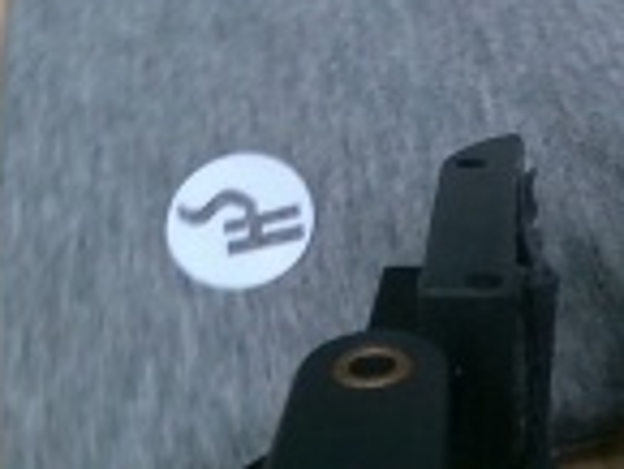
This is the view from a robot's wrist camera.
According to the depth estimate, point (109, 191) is 192 mm from the camera.
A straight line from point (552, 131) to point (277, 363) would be 66 mm long.
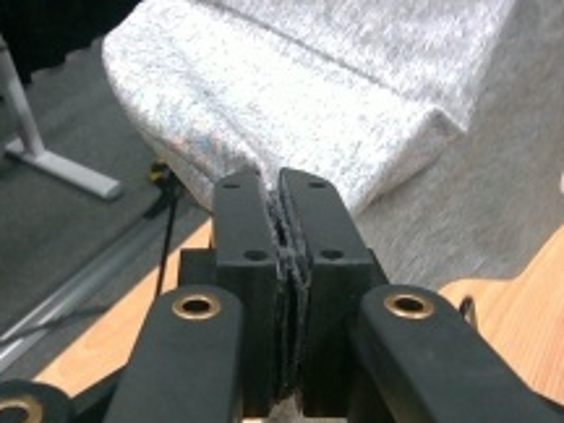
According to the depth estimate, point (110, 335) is 438 mm from the camera.
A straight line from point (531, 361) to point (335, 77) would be 314 mm long.
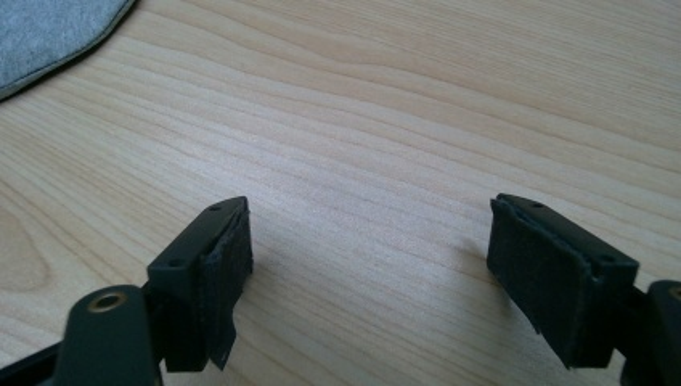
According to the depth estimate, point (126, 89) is 148 mm from the camera.
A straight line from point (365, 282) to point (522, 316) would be 48 mm long.
